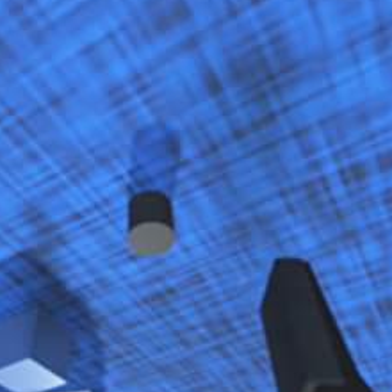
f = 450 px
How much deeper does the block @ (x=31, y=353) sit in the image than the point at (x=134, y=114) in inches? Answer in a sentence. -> The camera's distance to the block @ (x=31, y=353) is greater than its distance to the point at (x=134, y=114) by 2 inches.
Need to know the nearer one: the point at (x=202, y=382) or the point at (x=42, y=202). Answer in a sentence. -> Measured from the camera, the closer of the point at (x=202, y=382) and the point at (x=42, y=202) is the point at (x=42, y=202).
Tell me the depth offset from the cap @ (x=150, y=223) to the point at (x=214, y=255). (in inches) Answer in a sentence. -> Behind the cap @ (x=150, y=223), at a greater camera distance, sits the point at (x=214, y=255), by 2 inches.
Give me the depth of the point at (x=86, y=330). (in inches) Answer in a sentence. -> In this image, the depth of the point at (x=86, y=330) is roughly 10 inches.
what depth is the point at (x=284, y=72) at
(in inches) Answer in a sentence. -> The camera sees the point at (x=284, y=72) at a depth of 6 inches.
